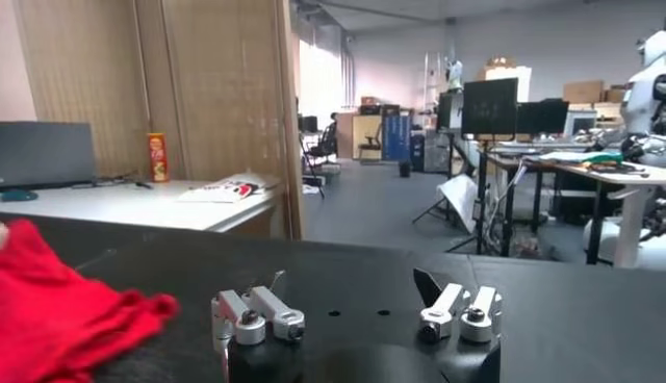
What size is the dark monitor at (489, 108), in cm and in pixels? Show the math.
Actual span ≈ 31.0 cm
Edge pixels: (488, 133), (491, 80)
Span in pixels = sqrt((491 - 488)^2 + (133 - 80)^2) = 53 px
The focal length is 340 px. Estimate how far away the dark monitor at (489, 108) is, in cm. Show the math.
Distance from the camera = focal length * actual span / span in pixels = 340 * 31.0 / 53 = 198.9 cm
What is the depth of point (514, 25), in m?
5.912
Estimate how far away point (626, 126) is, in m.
2.318
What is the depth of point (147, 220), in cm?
92.6
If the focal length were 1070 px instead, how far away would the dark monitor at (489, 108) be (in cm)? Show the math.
Distance from the camera = focal length * actual span / span in pixels = 1070 * 31.0 / 53 = 625.8 cm
